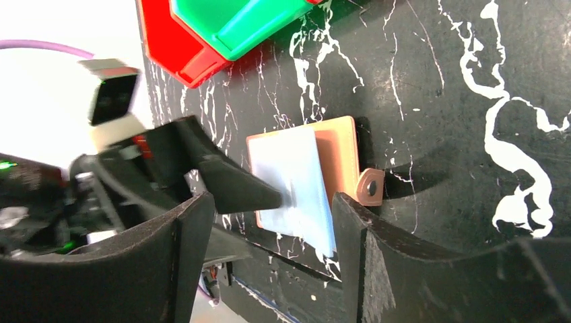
How far apart, point to point, are the spot at pixel (177, 219) and the spot at pixel (435, 179), in cm? Digits only.
14.3

Estimate, in the real 3D scene, the distance from the spot at pixel (311, 140) to the spot at pixel (66, 37). (Unit: cm) Digits only.
70.0

Measure the spot at pixel (97, 139) to the spot at pixel (209, 50), straight line. (Unit: cm) Digits only.
13.9

What distance separates the spot at pixel (311, 140) from the camera, in cm? Digits only.
21.0

For this image, determine the depth of the spot at pixel (322, 289). (Unit: cm) Digits only.
27.3

Tell me how far into the scene the spot at pixel (177, 219) sits, measured from the camera. (Unit: cm) Digits only.
10.3

Find the depth of the spot at pixel (435, 179). (Unit: cm) Digits only.
17.0

